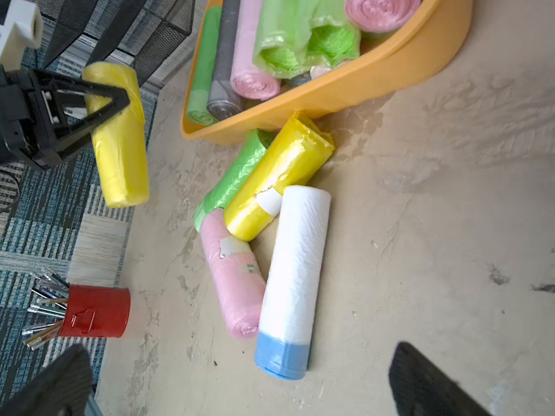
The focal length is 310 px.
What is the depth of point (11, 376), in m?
0.649
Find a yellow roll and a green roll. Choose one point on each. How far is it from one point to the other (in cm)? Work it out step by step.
Yellow roll: pixel (120, 138), depth ≈ 30.3 cm
Green roll: pixel (257, 141), depth ≈ 34.5 cm
Gap in the image plane ≈ 13.7 cm
Depth gap = 34.5 − 30.3 = 4.2 cm
Straight-line distance = √(gap in the image plane² + depth gap²) = √(13.7² + 4.2²) = 14.3 cm
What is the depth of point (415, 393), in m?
0.080
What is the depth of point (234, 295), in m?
0.298
